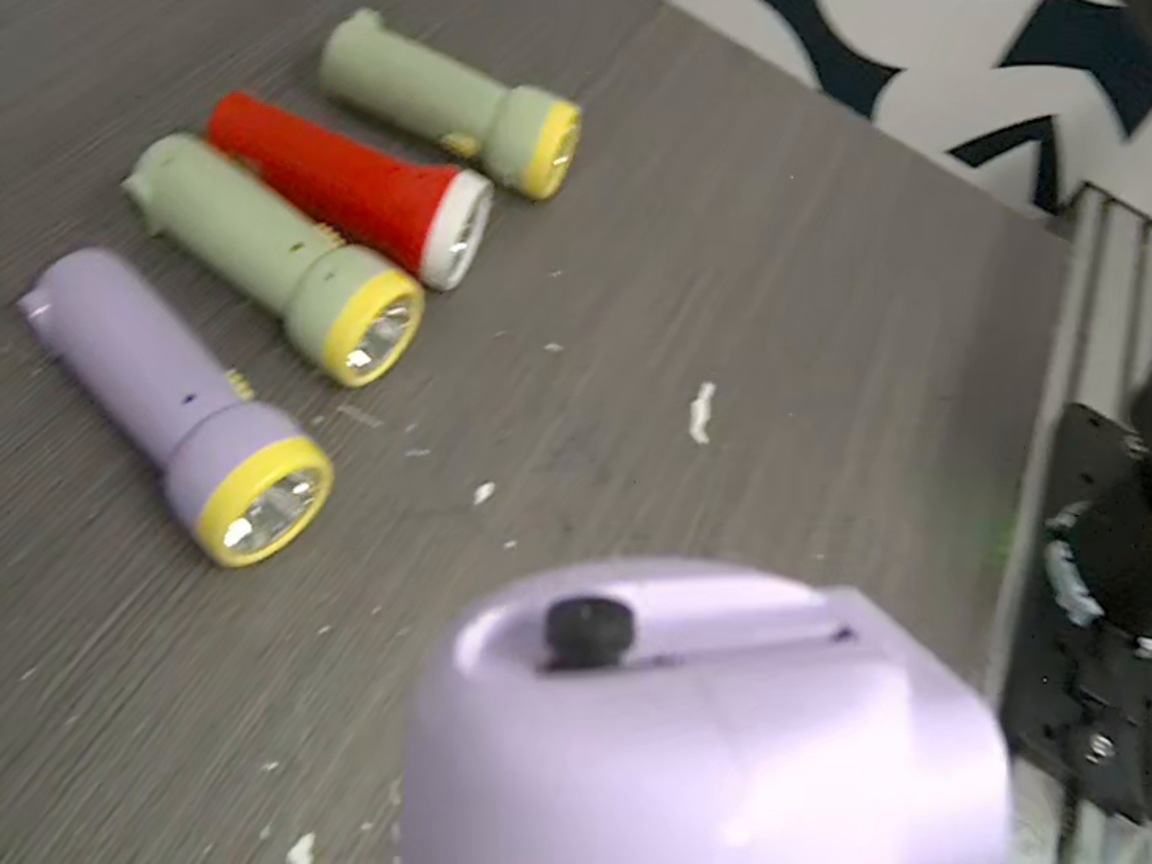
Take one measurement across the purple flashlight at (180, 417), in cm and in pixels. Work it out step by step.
Real span ≈ 12.0 cm
Edges: (41, 278), (297, 534)
Span in the image = sqrt((297 - 41)^2 + (534 - 278)^2) = 362 px
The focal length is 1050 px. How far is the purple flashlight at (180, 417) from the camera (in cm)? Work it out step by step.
Depth = focal length * real span / span in the image = 1050 * 12.0 / 362 = 34.8 cm
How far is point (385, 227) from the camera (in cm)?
43.1
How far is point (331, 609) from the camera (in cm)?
36.2
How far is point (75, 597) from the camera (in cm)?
33.6
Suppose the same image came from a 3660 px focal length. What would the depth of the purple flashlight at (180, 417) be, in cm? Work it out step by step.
Depth = focal length * real span / span in the image = 3660 * 12.0 / 362 = 121.3 cm
